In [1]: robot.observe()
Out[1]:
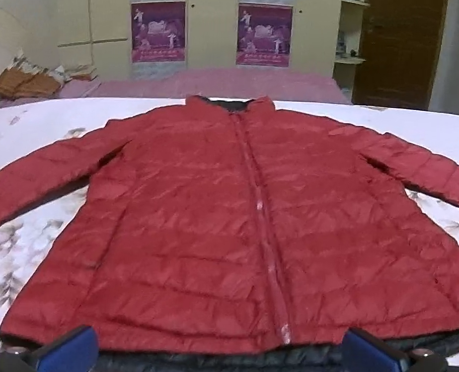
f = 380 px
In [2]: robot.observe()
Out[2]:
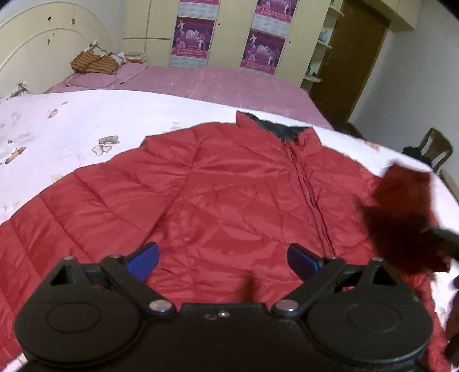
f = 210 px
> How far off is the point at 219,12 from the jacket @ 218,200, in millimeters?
2193
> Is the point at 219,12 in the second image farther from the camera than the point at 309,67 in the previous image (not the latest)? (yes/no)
No
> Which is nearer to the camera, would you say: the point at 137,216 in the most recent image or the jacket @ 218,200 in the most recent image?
point at 137,216 in the most recent image
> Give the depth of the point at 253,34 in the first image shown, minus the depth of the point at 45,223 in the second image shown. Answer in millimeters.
2356
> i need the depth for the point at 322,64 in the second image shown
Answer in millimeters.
2155
